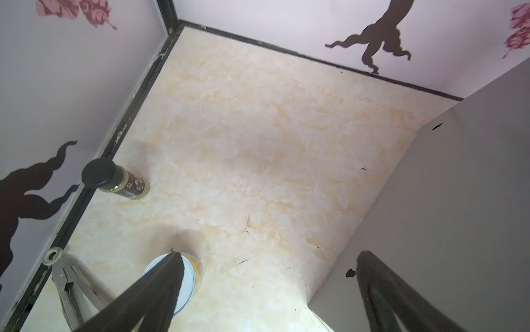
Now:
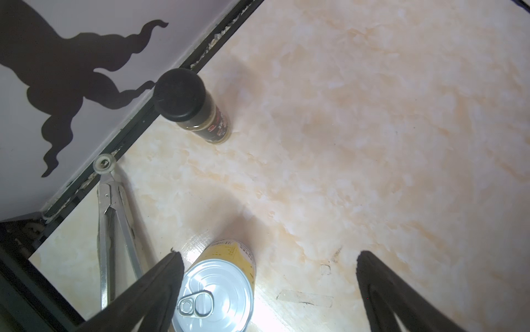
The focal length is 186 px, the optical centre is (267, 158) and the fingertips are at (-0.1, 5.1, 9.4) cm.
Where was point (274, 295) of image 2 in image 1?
[219, 270]
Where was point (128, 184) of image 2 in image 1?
[78, 262]
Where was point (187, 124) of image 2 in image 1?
[109, 187]
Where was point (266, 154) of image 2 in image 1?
[179, 187]
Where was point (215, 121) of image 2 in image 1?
[130, 179]
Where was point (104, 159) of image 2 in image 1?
[51, 252]
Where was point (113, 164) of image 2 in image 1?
[60, 253]
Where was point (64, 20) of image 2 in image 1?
out of view
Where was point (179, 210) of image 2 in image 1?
[128, 257]
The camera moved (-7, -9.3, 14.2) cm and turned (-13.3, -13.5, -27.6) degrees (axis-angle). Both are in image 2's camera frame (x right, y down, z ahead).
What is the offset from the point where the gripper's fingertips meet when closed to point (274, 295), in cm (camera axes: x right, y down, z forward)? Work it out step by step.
Match in image 1: (219, 270)
Lens distortion: small
Corrected for the turn = (219, 270) rotated by (13.3, 13.5, 27.6) degrees = (234, 195)
Shift in y = 195 − 295 = -100 px
Pixels from centre = 195 − 158 = 37 px
Depth = (focal length × move down − pixels from centre × move ahead) / shift = (186 × (-9.3) − 37 × 14.2) / (-100) = (-1729.8 − 525.4) / (-100) = -2255.2 / (-100) = 22.6 cm
Right of the camera ≈ 0.8 cm
Down from the camera ≈ 15.6 cm
Offset = (right, down, depth) − fingertips = (0.8, 15.6, 22.6) − (-0.1, 5.1, 9.4) = (0.9, 10.5, 13.2) cm
Is that point where the fingertips would close? no
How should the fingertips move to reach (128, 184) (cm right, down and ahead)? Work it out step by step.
Match in image 1: (78, 262)
Lens distortion: small, but non-square pixels can throw off triangulation
Estimated depth ≈ 23.9 cm
Right of the camera ≈ -18.0 cm
Down from the camera ≈ 3.2 cm
Offset = (right, down, depth) − fingertips = (-18.0, 3.2, 23.9) − (-0.1, 5.1, 9.4) = (-17.9, -1.9, 14.5) cm
Is that point where the fingertips would close? no
